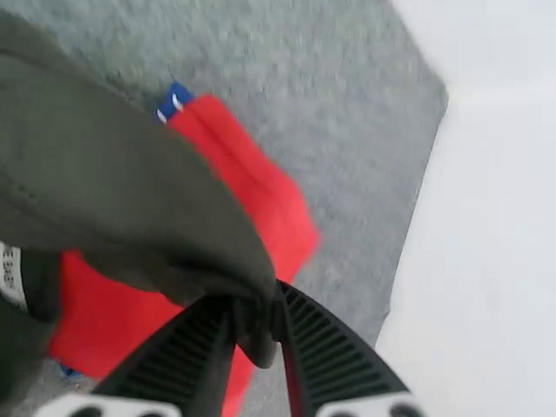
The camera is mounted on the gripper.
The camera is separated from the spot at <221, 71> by 279 mm.
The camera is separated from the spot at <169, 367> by 87 mm.
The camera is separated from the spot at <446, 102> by 470 mm.
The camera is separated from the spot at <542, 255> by 348 mm.
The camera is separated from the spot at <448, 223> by 420 mm.
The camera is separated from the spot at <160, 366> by 86 mm.
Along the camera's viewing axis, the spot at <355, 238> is 397 mm out.
